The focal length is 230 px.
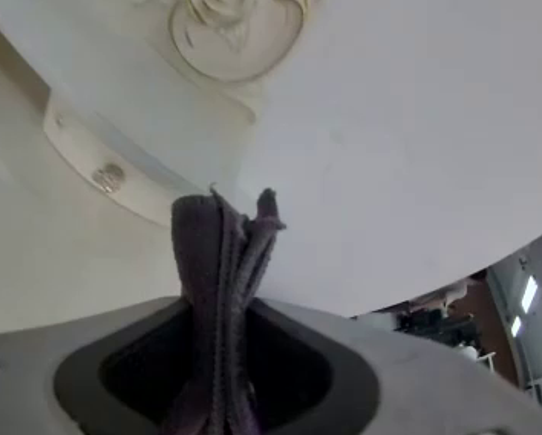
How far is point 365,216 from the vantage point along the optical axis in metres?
0.37

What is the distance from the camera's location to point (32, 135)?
0.13 meters

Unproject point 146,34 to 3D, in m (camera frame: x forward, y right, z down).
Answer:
(0.169, -0.123, -0.190)

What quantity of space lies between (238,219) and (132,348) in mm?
66

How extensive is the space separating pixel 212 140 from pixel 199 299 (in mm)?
181

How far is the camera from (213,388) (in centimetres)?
8.6

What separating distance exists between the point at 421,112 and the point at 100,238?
1.188 ft

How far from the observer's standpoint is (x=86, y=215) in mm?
164

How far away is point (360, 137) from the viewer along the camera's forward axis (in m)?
0.26

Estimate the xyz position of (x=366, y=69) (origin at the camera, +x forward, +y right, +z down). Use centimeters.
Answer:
(20.4, 10.4, -14.4)

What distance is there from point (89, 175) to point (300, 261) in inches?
15.68

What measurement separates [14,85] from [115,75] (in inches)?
5.35

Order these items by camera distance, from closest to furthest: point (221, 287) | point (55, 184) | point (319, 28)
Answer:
point (221, 287)
point (55, 184)
point (319, 28)

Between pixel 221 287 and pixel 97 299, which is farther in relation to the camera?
pixel 97 299

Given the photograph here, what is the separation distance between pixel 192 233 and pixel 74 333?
0.06m

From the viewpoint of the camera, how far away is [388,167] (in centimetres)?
29.7

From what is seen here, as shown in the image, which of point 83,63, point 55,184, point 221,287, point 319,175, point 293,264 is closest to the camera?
point 221,287

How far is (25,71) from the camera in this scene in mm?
130

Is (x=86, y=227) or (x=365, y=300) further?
(x=365, y=300)

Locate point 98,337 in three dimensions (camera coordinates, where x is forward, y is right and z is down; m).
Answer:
(0.058, -0.052, 0.041)

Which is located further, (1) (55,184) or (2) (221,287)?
(1) (55,184)

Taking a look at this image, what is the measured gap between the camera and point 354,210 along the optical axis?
35.8 centimetres

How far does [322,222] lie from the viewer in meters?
0.38
